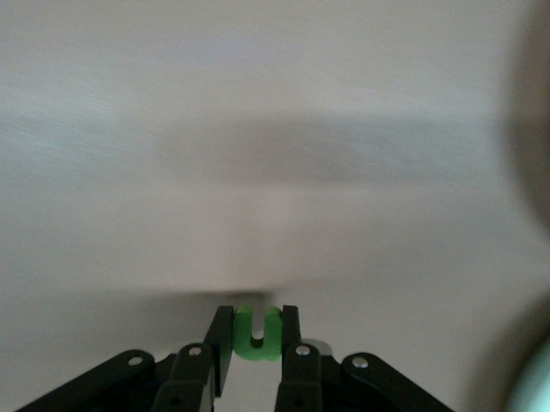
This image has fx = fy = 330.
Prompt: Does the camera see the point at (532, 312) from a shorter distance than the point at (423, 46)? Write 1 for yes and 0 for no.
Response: 0

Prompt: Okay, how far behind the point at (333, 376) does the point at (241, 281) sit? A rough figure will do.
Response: 5 cm.

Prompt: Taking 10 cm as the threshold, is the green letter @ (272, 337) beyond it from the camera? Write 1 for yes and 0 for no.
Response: 1

